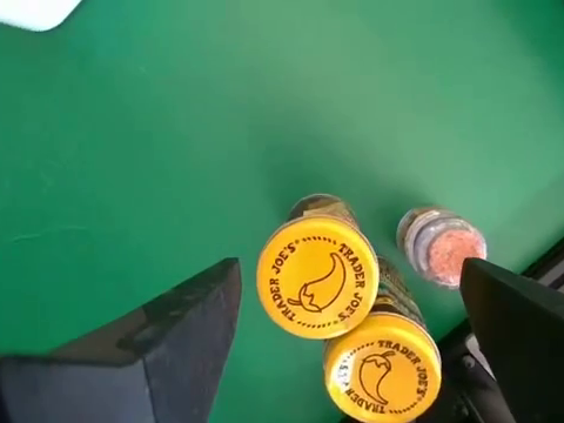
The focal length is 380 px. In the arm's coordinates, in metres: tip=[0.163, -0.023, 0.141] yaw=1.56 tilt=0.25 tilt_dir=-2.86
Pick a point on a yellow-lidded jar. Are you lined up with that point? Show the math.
Yellow-lidded jar: pixel (317, 269)
Going straight down, the gripper lands at: (355, 251)
Error right in the picture ≈ -0.014 m
Error up in the picture ≈ -0.007 m
Picture right, in the arm's axes = (cos(yaw), sin(yaw)) = (cos(1.56), sin(1.56)) = (0.011, 1.000)
Picture up, in the arm's axes = (-sin(yaw), cos(yaw)) = (-1.000, 0.011)
Move = error right × picture right + error up × picture up = -0.014 × (0.011, 1.000) + (-0.007) × (-1.000, 0.011) = (0.007, -0.014) m
Target = tip + move = (0.163, -0.023) + (0.007, -0.014) = (0.170, -0.037) m
Length of the move = √(0.007² + (-0.014)²) = 0.016 m
Lined up (within 0.02 m)? 0.016 < 0.02, so yes
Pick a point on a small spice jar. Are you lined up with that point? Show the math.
Small spice jar: pixel (441, 240)
Going straight down, the gripper lands at: (355, 251)
Error right in the picture ≈ 0.045 m
Error up in the picture ≈ -0.009 m, after correcting for the viewing angle (in raw pixels, the point is above the landing spot)
Picture right, in the arm's axes = (cos(yaw), sin(yaw)) = (cos(1.56), sin(1.56)) = (0.011, 1.000)
Picture up, in the arm's axes = (-sin(yaw), cos(yaw)) = (-1.000, 0.011)
Move = error right × picture right + error up × picture up = 0.045 × (0.011, 1.000) + (-0.009) × (-1.000, 0.011) = (0.009, 0.045) m
Target = tip + move = (0.163, -0.023) + (0.009, 0.045) = (0.172, 0.022) m
Length of the move = √(0.009² + 0.045²) = 0.046 m
Lined up (within 0.02 m)? 0.046 ≥ 0.02, so no
